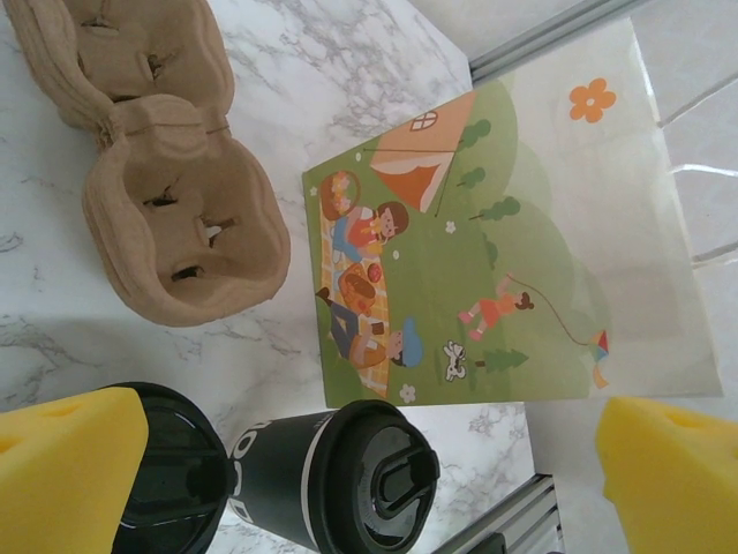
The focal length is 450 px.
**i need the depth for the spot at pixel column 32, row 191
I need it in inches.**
Approximately 9.6in.

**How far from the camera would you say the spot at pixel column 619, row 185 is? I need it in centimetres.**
Approximately 24.9cm.

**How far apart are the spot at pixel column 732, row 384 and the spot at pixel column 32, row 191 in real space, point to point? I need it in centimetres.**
Approximately 77.5cm.

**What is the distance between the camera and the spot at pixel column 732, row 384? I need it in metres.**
Approximately 0.592m.

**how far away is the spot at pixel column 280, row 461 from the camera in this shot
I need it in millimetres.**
Approximately 246mm.

